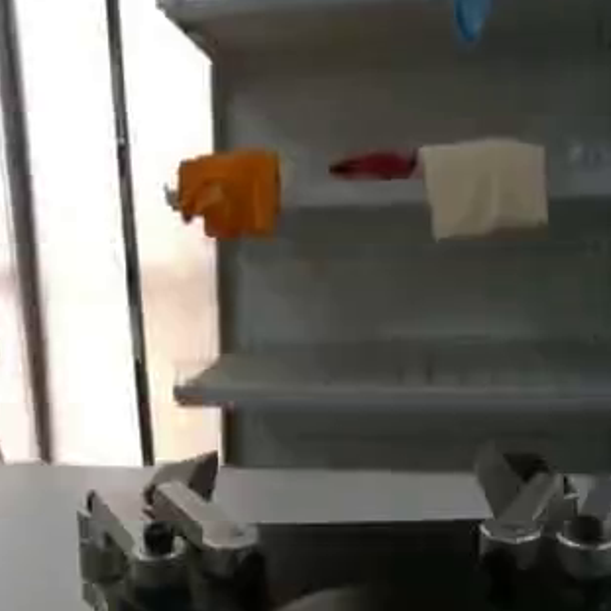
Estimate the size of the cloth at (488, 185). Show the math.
Real size ≈ 19.4 cm
Endpoints: (427, 193), (544, 179)
Apparent size = √((544 - 427)² + (193 - 179)²) = 118 px
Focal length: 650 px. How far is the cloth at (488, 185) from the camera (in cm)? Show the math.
Depth = focal length × real size / apparent size = 650 × 19.4 / 118 = 106.9 cm
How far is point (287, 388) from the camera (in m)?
1.202
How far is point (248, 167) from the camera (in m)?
1.144
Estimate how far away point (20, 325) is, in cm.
196.5
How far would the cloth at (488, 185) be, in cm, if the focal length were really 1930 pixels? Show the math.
Depth = focal length × real size / apparent size = 1930 × 19.4 / 118 = 317.3 cm
